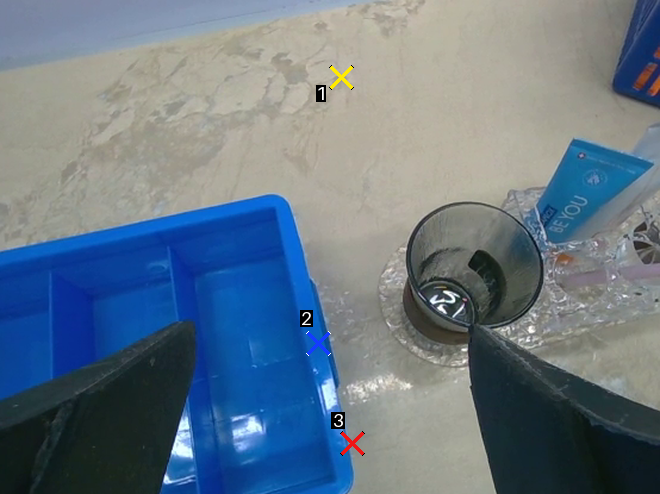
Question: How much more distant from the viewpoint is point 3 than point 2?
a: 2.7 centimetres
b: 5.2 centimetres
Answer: b

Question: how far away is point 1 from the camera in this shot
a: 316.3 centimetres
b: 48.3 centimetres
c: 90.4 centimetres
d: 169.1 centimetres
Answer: b

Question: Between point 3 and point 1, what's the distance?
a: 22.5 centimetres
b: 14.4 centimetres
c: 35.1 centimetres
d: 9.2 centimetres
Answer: c

